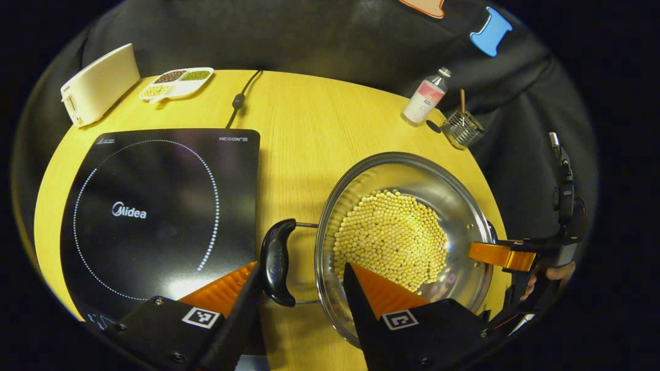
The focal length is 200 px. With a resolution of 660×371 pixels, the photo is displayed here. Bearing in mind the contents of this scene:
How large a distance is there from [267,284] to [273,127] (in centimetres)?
25.8

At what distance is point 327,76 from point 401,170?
0.376 meters

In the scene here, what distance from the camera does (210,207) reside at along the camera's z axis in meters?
0.148

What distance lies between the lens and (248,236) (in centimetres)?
14.9

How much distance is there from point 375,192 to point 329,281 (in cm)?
13.3

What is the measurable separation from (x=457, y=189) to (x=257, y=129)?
0.307 m

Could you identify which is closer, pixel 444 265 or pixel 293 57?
pixel 444 265

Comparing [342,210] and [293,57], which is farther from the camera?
[293,57]

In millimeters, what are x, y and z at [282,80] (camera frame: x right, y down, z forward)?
(-100, -272, 380)

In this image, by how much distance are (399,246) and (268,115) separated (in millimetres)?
301

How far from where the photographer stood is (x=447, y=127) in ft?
1.471

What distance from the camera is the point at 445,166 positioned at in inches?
14.88

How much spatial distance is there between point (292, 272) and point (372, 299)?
0.111m

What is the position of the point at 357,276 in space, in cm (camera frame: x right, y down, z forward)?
(2.1, 7.1, 12.3)

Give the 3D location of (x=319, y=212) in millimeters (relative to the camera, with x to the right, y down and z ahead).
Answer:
(-12, 37, 233)

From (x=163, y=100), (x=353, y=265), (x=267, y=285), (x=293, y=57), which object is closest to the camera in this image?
(x=267, y=285)

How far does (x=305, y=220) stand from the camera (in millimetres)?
221

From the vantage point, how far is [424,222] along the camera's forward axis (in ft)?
0.810

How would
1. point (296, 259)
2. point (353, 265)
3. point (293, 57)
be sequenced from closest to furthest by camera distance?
point (353, 265) → point (296, 259) → point (293, 57)

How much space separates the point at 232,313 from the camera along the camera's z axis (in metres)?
0.068

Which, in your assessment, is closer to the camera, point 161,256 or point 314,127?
point 161,256

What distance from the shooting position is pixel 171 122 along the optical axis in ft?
0.783

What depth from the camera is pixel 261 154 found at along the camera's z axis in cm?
25.5
